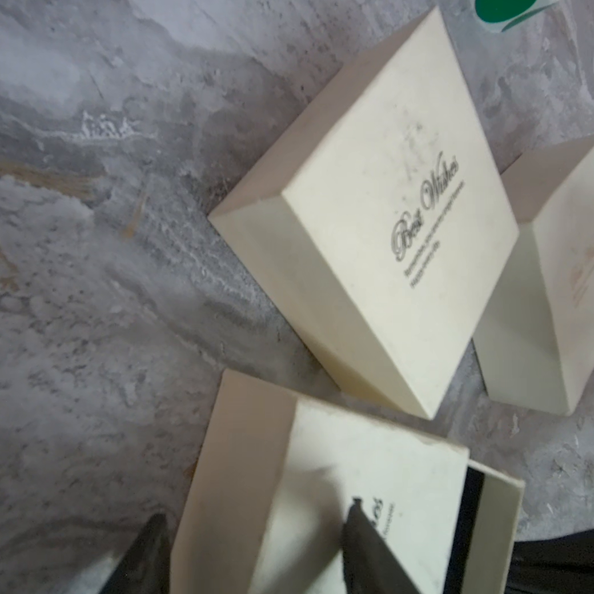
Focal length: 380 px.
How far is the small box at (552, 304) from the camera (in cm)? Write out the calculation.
Actual span: about 12.2 cm
Edges: (534, 409), (583, 139)
Apparent span = sqrt((583 - 534)^2 + (409 - 139)^2) = 274 px
Distance = focal length * actual span / apparent span = 380 * 12.2 / 274 = 16.9 cm
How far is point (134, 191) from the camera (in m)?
0.099
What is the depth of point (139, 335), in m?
0.101
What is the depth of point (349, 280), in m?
0.092
